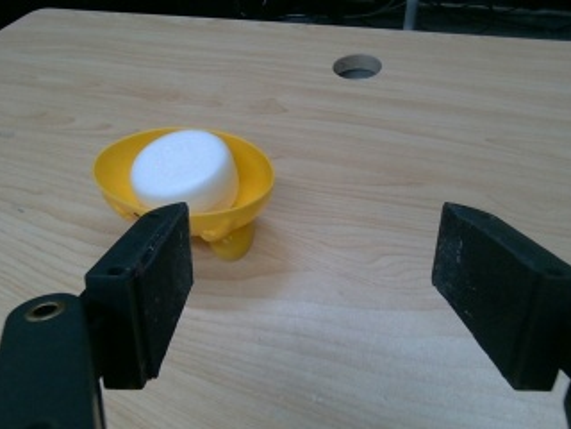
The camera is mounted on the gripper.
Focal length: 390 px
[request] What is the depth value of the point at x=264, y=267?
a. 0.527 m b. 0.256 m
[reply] b
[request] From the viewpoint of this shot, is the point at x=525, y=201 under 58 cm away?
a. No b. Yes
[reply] b
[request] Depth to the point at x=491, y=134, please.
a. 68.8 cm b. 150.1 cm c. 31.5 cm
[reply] c
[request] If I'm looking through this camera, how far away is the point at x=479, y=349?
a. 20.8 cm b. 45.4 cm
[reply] a
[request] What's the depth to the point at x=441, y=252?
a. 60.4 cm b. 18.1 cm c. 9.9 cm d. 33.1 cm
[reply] c
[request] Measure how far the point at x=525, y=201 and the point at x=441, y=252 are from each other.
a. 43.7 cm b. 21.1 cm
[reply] b
